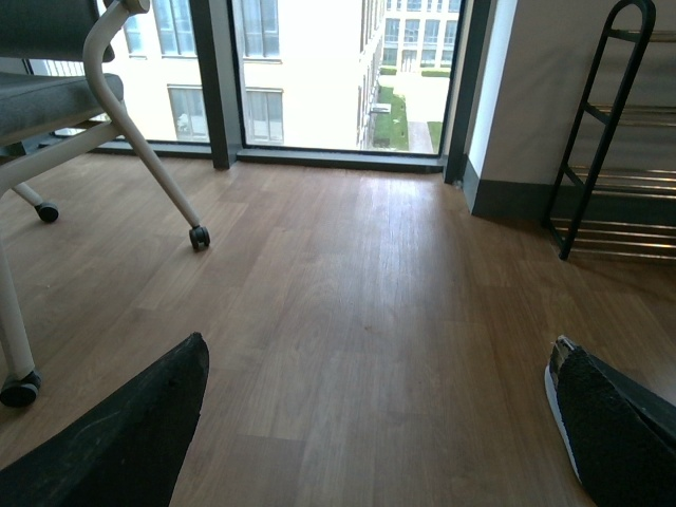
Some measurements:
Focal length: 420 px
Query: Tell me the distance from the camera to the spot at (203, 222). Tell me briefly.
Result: 1195 mm or so.
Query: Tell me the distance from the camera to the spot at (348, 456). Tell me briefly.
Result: 593 mm or so.
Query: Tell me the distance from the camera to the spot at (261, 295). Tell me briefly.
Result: 903 mm or so.
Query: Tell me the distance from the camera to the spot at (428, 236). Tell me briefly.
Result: 1118 mm or so.
